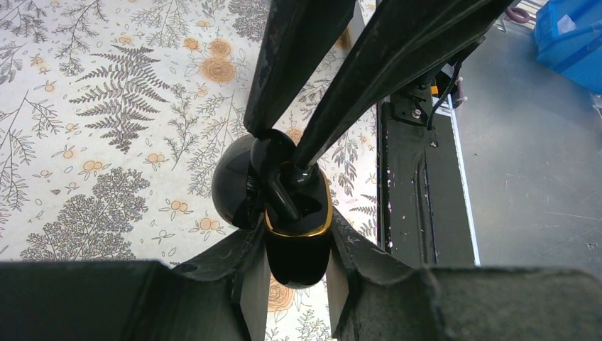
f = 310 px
Prompt: Need the farther of point column 258, row 320 and point column 126, row 64 from the camera.
Response: point column 126, row 64

Prompt: Find the depth of point column 418, row 86. Measure in millimeters.
Response: 486

Prompt: Is the distance from the camera to point column 285, row 145 smaller than the distance from the camera to point column 446, row 17?
Response: no

Prompt: how far away is point column 290, row 78 from the camera in this shot
Measure in millimeters.
Response: 84

Prompt: How far away does point column 206, row 189 sit from the point where this was shot? Measure in millimeters.
Response: 334

